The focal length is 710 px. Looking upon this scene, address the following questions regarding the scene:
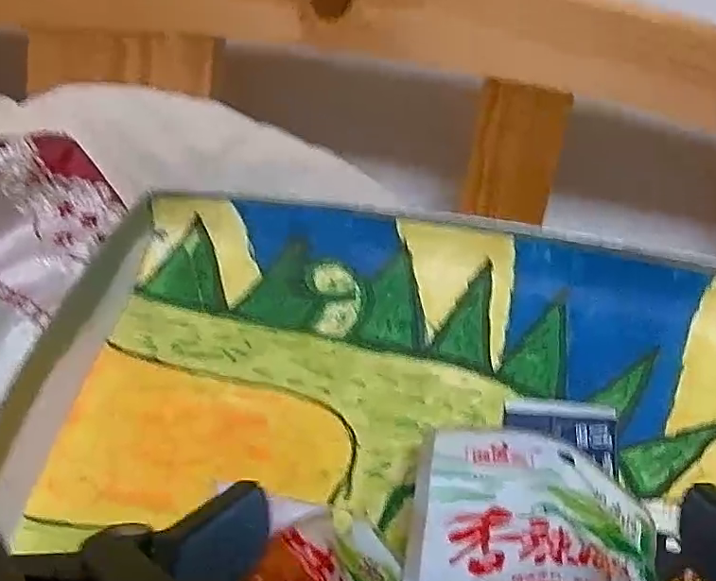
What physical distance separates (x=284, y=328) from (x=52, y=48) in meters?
0.220

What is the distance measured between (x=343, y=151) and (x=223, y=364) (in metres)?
0.149

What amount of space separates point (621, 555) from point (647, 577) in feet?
0.068

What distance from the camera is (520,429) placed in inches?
10.32

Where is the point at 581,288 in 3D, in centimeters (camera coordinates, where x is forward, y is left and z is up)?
(31.2, -10.2, 0.1)

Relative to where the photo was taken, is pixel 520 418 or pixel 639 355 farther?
pixel 639 355

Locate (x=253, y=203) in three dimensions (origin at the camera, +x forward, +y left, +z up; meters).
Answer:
(0.324, 0.049, 0.040)

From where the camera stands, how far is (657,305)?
30.8 cm

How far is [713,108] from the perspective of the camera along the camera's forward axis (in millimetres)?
325

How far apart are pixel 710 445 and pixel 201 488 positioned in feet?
0.665

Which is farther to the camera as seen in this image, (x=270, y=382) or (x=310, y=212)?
(x=310, y=212)

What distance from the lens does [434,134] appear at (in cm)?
37.1

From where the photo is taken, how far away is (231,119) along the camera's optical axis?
0.349m

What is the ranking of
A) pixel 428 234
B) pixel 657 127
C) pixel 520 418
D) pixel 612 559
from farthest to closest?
pixel 657 127 → pixel 428 234 → pixel 520 418 → pixel 612 559

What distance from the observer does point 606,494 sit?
0.727 feet

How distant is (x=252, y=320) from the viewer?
30.5 cm

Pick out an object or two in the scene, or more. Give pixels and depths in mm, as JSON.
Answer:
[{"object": "green-and-white snack pouch", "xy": [532, 564], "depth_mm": 169}, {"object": "painted tray", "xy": [282, 366], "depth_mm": 288}]

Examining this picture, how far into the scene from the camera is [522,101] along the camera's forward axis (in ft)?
1.125
